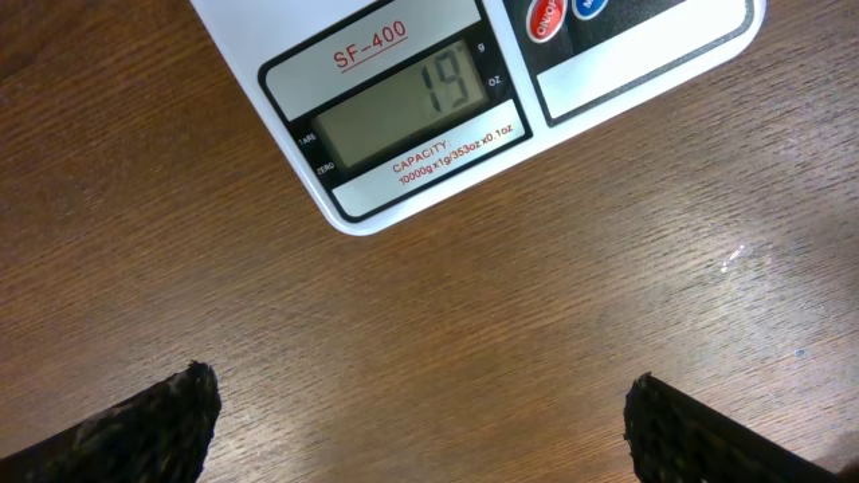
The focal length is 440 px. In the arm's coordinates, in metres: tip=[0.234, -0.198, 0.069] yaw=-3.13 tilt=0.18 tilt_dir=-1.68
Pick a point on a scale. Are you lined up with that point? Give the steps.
Scale: at (412, 93)
Where the gripper would land: (423, 271)
Offset right in the picture ~ -0.004 m
Offset up in the picture ~ 0.065 m
Picture right, in the arm's axes = (cos(yaw), sin(yaw)) = (cos(-3.13), sin(-3.13)) = (-1.000, -0.012)
Picture up, in the arm's axes = (-sin(yaw), cos(yaw)) = (0.012, -1.000)
Move = offset right * picture right + offset up * picture up = -0.004 * (-1.000, -0.012) + 0.065 * (0.012, -1.000) = (0.005, -0.065) m
Target = tip + move = (0.234, -0.198) + (0.005, -0.065) = (0.239, -0.263) m
Length of the move = sqrt(0.005**2 + (-0.065)**2) = 0.065 m
Lined up (within 0.02 m)? 0.065 >= 0.02, so no
